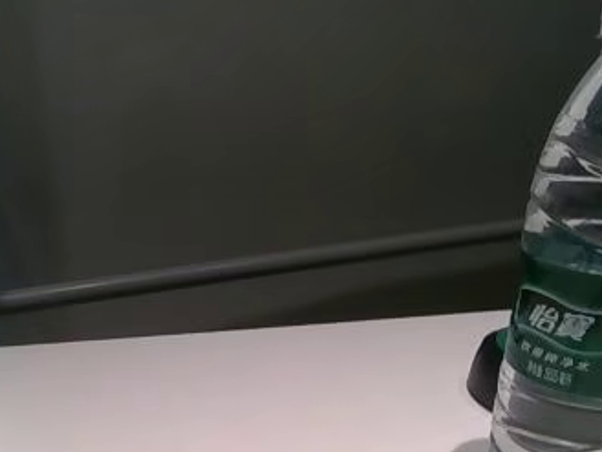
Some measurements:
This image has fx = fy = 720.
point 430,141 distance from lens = 1.107m
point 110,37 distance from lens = 0.883m
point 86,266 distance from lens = 0.948m
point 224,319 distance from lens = 1.063m
